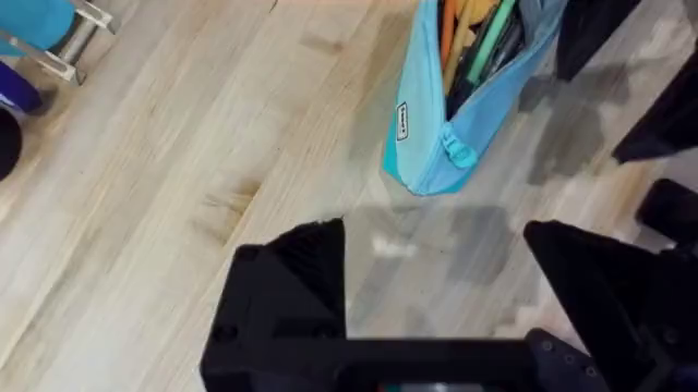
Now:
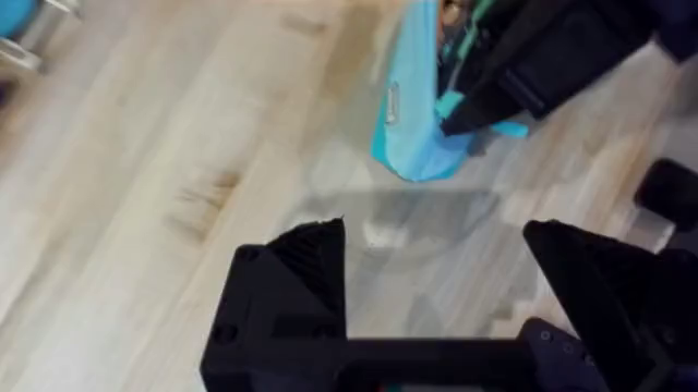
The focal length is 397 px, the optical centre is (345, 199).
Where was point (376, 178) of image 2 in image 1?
[389, 191]
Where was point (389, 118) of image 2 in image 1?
[400, 134]
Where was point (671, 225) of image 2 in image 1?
[671, 243]
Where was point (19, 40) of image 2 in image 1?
[59, 54]
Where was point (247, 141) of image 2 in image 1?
[266, 151]
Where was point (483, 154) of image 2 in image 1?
[490, 170]
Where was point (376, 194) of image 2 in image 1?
[388, 206]
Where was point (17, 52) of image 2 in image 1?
[59, 65]
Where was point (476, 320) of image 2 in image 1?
[479, 328]
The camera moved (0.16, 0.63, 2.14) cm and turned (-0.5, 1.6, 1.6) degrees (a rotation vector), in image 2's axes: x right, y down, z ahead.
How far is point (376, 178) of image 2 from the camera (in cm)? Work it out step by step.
In image 1: (389, 191)
Lens distortion: small
Corrected for the turn = (389, 191) rotated by (0.5, -1.6, -1.6) degrees = (378, 186)
Disparity in y = 186 - 178 = 8 px, too small to triangulate
Estimated depth: about 36.5 cm
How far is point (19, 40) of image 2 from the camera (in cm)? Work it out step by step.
In image 1: (59, 54)
Lens distortion: small
Corrected for the turn = (59, 54) rotated by (0.5, -1.6, -1.6) degrees = (37, 55)
Disparity in x = 37 - 19 = 18 px
Pixels from centre = 37 - 345 = -308 px
Depth = (focal length * move right - pixels from centre * move ahead) / disparity = (397 * 0.16 - (-308) * 2.14) / 18 = (63.52 - (-659.12)) / 18 = 722.64 / 18 = 40.1 cm
